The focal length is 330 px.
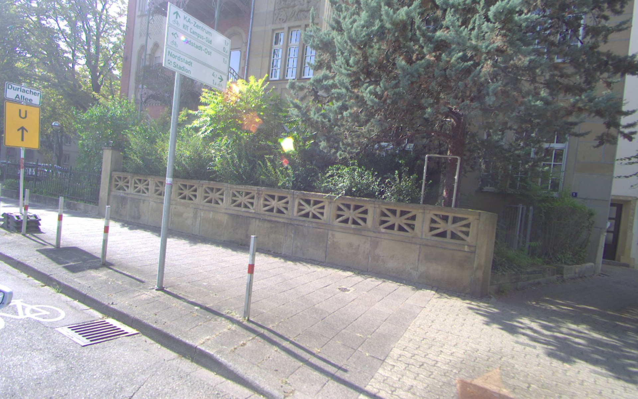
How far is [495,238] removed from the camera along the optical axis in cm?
555

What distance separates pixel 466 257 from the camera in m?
5.66

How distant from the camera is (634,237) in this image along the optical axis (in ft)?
45.0

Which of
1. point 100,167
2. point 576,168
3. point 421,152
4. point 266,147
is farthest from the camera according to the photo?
point 100,167

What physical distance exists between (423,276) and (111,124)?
10.2 metres

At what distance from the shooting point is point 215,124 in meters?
9.61

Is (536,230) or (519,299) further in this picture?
(536,230)

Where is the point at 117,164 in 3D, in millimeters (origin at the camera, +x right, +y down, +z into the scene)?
(-6276, -1322, 10136)

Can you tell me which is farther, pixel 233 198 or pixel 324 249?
pixel 233 198

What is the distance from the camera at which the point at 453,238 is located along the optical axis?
645 cm

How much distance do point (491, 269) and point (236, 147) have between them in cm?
627

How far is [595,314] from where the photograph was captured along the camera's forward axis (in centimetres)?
531

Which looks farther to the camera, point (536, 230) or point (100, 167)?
point (100, 167)

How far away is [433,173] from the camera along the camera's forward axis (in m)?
9.47

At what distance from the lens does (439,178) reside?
372 inches

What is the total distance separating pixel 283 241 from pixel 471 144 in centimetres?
443

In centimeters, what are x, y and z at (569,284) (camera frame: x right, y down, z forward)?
(590, 172, 777)

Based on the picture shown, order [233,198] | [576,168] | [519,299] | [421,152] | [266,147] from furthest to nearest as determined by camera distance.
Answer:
[576,168] → [266,147] → [421,152] → [233,198] → [519,299]

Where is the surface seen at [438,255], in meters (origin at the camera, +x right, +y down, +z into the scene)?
(2.09, 0.80, 5.82)

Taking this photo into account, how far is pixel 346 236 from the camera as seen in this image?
660 cm

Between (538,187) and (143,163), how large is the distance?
10.8 meters

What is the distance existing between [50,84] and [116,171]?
14.1m

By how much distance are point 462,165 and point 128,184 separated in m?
9.09
